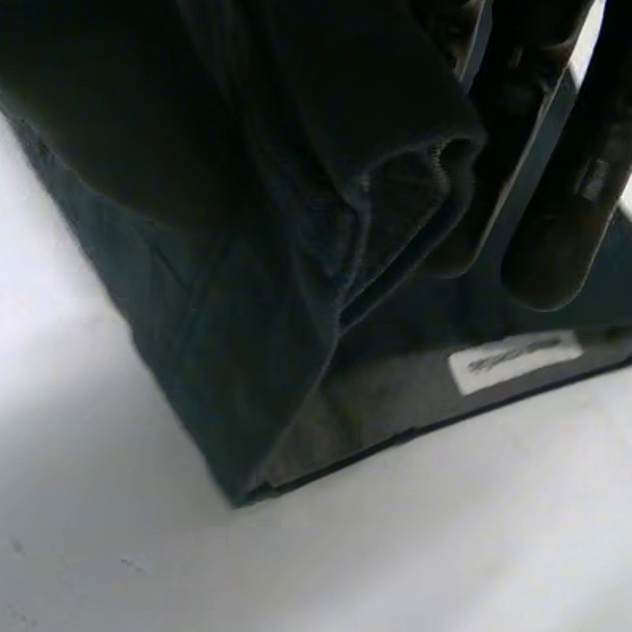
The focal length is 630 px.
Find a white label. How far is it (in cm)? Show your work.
Pixel: (513, 363)
Opposite edges: (509, 337), (521, 375)
Size in the image = √((521 - 509)² + (375 - 337)²) = 40 px
Real size ≈ 1.7 cm
Distance from the camera = focal length × real size / size in the image = 630 × 1.7 / 40 = 26.8 cm
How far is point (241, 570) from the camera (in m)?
0.194
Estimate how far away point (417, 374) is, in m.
0.247
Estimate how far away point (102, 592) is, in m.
0.179
